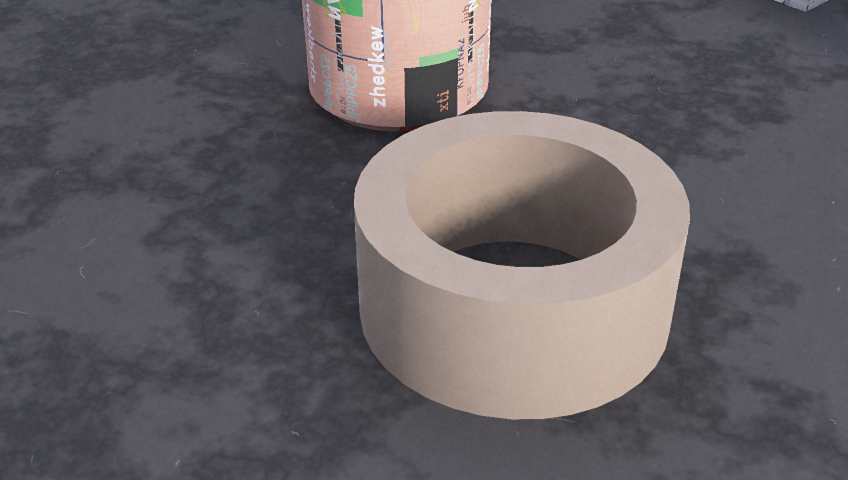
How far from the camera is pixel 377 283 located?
332 millimetres

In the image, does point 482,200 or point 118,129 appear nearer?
point 482,200

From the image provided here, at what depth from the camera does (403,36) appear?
0.436m

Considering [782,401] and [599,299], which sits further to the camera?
[782,401]

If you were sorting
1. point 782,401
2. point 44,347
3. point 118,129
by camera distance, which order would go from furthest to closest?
point 118,129 > point 44,347 > point 782,401

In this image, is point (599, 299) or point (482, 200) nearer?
point (599, 299)

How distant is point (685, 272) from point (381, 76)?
0.153m

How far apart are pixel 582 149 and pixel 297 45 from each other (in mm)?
218

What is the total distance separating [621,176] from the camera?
35.8cm

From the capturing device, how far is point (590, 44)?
538mm

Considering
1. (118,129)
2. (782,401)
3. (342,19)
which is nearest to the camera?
(782,401)

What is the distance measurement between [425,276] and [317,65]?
18.2 centimetres

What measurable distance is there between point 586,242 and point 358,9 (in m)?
0.136

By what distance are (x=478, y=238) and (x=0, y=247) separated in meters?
0.184

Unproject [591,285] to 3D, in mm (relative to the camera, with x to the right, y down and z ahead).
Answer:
(49, 13, 309)

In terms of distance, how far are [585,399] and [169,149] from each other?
0.741 feet

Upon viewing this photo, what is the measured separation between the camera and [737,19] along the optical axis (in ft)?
1.838

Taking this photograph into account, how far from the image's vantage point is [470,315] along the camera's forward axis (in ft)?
1.015

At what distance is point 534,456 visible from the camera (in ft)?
1.048

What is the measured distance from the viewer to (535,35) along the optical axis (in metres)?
0.546

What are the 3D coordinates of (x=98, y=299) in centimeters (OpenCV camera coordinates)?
(-11.8, 2.1, 37.9)

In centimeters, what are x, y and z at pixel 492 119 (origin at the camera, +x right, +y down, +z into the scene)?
(2.5, -4.4, 38.5)

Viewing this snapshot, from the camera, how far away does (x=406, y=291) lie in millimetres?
319
